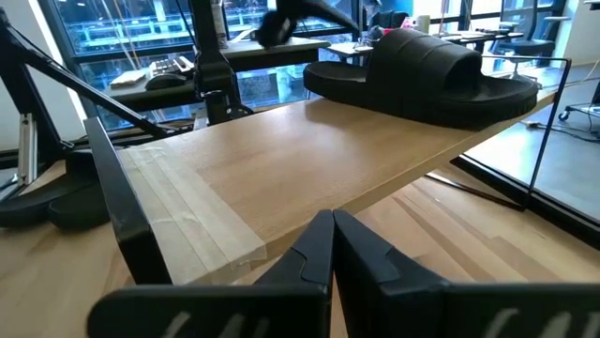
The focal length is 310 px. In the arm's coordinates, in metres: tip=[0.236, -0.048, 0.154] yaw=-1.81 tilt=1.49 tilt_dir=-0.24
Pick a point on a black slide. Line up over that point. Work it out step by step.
Black slide: pixel (422, 84)
Where the gripper would land: (337, 279)
Offset right in the image ≈ 0.090 m
Offset up in the image ≈ 0.176 m
Image right, in the arm's axes = (cos(yaw), sin(yaw)) = (cos(-1.81), sin(-1.81)) = (-0.237, -0.972)
Image up, in the arm's axes = (-sin(yaw), cos(yaw)) = (0.972, -0.237)
Move = offset right × image right + offset up × image up = 0.090 × (-0.237, -0.972) + 0.176 × (0.972, -0.237) = (0.150, -0.129) m
Target = tip + move = (0.236, -0.048) + (0.150, -0.129) = (0.386, -0.177) m
Length of the move = √(0.150² + (-0.129)²) = 0.198 m
Already lined up (within 0.02 m)? 0.198 ≥ 0.02, so no
